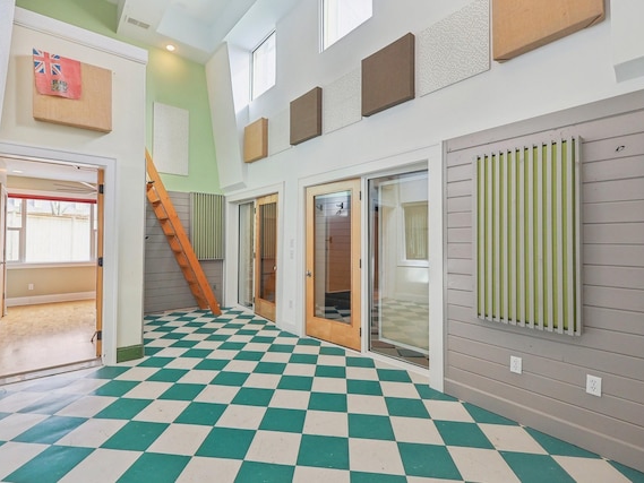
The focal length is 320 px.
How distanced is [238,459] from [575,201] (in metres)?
2.70

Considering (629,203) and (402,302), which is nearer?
(629,203)

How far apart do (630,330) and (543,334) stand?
46cm

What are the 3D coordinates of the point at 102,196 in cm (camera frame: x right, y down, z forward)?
(-239, -49, 341)

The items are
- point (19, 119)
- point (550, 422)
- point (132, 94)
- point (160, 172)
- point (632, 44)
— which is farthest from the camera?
point (160, 172)

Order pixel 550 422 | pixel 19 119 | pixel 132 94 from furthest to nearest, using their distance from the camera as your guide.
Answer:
pixel 132 94, pixel 19 119, pixel 550 422

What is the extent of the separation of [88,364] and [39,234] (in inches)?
219

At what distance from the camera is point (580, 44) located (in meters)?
2.24

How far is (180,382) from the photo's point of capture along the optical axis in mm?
2998

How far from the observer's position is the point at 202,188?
20.9 ft

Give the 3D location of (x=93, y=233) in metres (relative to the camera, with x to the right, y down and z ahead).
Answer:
(-5.59, -0.20, 7.64)

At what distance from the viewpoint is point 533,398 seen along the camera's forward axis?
243 centimetres

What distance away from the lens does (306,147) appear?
4.53 meters

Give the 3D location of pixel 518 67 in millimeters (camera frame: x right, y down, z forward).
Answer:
(1481, -1318, 2523)

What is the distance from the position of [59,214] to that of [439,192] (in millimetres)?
8410

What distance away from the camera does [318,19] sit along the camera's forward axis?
428cm

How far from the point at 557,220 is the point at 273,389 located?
8.57 ft

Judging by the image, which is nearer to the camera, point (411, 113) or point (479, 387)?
point (479, 387)

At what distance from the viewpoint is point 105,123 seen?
3.27 meters

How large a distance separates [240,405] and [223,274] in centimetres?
424

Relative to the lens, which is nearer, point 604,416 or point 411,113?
point 604,416

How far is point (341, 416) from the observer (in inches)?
98.1

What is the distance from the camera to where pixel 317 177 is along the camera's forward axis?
435 centimetres
